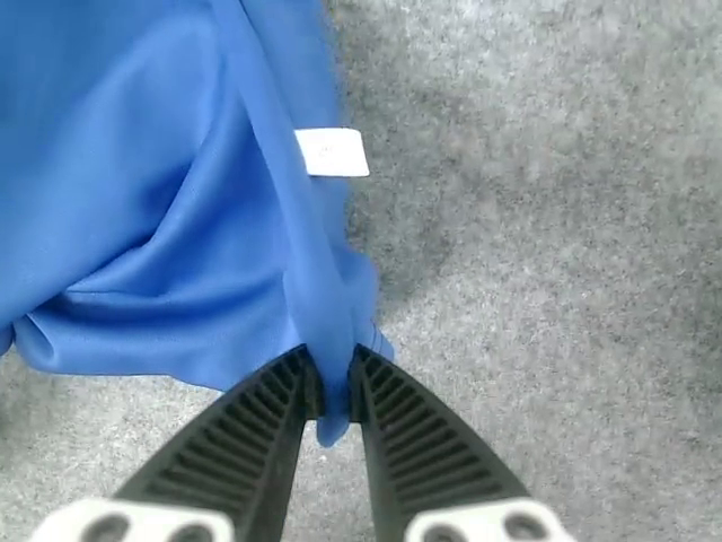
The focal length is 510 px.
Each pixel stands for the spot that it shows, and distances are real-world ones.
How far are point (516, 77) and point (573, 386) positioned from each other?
0.135 m

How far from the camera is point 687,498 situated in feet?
0.771

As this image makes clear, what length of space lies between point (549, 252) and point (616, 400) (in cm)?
7.4

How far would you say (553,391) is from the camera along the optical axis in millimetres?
228

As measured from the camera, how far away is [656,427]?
9.05 inches

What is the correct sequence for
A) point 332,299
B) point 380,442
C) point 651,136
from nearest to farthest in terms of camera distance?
point 380,442
point 332,299
point 651,136

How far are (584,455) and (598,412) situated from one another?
0.83 inches

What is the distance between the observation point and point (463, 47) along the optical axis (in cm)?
20.6

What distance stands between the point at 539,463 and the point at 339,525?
0.096 m

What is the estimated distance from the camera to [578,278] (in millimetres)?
220

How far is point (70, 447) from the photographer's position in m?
0.235

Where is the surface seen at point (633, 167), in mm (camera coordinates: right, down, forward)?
(108, -43, 212)

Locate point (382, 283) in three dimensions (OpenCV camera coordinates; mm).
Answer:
(5, 5, 222)

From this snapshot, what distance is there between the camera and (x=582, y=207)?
0.215 meters

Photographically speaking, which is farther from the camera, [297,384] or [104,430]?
[104,430]

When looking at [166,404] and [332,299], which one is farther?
[166,404]

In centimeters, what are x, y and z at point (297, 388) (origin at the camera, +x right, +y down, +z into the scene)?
(-1.7, 2.7, 11.5)

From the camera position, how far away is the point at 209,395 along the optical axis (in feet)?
0.758

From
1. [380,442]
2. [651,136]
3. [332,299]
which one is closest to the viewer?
[380,442]

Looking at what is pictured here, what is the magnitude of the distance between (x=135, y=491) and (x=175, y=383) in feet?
0.530

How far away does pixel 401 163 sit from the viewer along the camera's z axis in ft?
0.702

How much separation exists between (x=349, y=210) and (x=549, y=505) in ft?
0.536
